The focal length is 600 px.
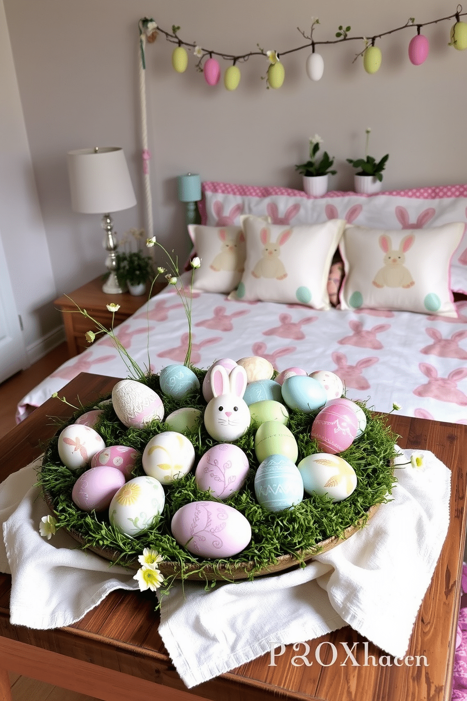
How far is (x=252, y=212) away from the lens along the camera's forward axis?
2.80m

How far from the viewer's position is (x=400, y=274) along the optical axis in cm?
233

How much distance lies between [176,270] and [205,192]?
1853 millimetres

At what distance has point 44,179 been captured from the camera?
3342 mm

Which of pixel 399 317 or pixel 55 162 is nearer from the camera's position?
pixel 399 317

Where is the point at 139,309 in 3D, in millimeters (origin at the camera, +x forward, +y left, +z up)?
(2652, 415, 181)

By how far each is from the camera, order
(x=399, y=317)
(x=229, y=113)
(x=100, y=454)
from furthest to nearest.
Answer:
1. (x=229, y=113)
2. (x=399, y=317)
3. (x=100, y=454)

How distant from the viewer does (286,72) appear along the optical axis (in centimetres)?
272

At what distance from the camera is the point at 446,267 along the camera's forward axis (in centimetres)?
233

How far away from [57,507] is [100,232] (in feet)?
8.54

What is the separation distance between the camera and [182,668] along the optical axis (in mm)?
826

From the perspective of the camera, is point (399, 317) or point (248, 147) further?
point (248, 147)

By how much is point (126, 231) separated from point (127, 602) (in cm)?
262

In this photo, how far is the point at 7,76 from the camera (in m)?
3.09

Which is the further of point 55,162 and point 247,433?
point 55,162

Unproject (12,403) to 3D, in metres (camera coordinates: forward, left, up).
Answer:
(3.00, 1.10, -0.26)

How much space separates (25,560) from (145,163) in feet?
8.15

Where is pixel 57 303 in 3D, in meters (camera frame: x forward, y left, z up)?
(2.99, 0.87, 0.23)

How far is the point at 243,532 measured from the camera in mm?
882

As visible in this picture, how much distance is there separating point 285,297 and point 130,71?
1.43m

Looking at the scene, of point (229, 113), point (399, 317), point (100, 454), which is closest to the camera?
point (100, 454)

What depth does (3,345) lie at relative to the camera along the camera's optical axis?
3.15 metres

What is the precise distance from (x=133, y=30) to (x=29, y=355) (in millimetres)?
1769
